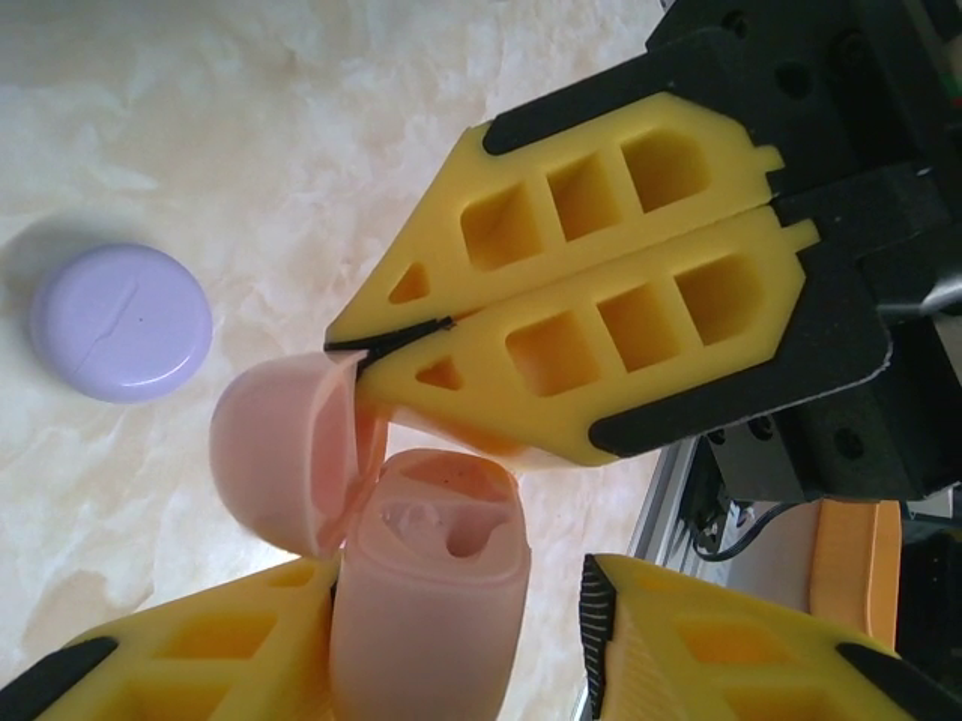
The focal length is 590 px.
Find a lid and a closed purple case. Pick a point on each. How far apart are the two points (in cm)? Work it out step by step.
Lid: pixel (278, 451), depth ≈ 6.1 cm
Closed purple case: pixel (121, 323), depth ≈ 17.1 cm
Gap across the image ≈ 8.5 cm
Depth gap = 17.1 − 6.1 = 11.0 cm
Total distance = √(gap across the image² + depth gap²) = √(8.5² + 11.0²) = 13.9 cm
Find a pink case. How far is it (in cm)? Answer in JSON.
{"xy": [436, 616], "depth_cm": 6.1}
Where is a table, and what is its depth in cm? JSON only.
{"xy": [226, 120], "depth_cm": 21.9}
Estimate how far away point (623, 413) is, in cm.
7.7
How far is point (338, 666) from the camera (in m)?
0.064
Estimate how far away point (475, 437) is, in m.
0.085
